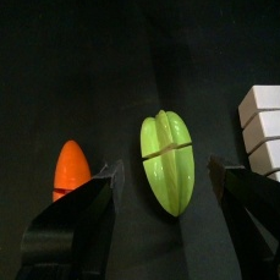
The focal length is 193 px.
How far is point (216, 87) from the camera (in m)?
0.238
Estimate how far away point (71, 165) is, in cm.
17.3
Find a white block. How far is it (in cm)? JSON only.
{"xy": [273, 135], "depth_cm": 18.1}
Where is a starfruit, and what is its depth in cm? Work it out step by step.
Pixel: (170, 161)
Edges: (144, 166), (193, 161)
Size in pixels = sqrt((193 - 144)^2 + (166 - 161)^2) = 49 px
Physical size: about 4.6 cm
Depth = focal length * physical size / size in pixels = 193 * 4.6 / 49 = 18.1 cm
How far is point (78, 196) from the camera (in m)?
0.093
